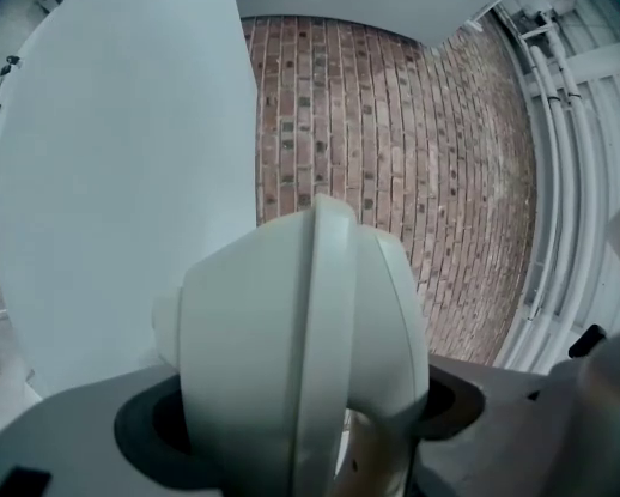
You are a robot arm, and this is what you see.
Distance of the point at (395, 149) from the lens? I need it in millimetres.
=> 614
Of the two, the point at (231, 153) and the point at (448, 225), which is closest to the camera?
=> point at (231, 153)
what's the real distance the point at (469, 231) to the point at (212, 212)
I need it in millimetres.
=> 1017
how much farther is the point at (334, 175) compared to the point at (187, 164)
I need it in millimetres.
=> 395
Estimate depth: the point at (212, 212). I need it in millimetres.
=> 292
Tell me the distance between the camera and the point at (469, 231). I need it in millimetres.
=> 706
